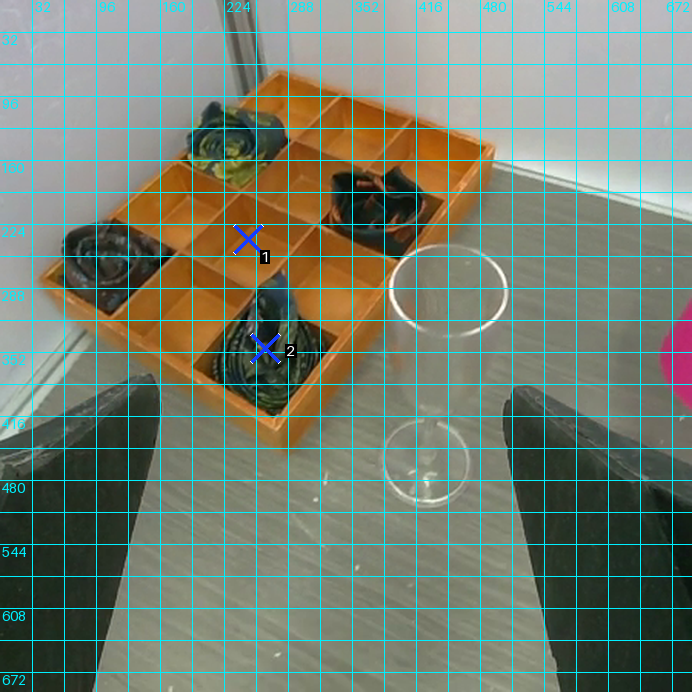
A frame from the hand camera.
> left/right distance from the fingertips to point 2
left 5.2 cm
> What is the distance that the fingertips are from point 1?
44.8 cm
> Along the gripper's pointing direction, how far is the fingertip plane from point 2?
18.5 cm
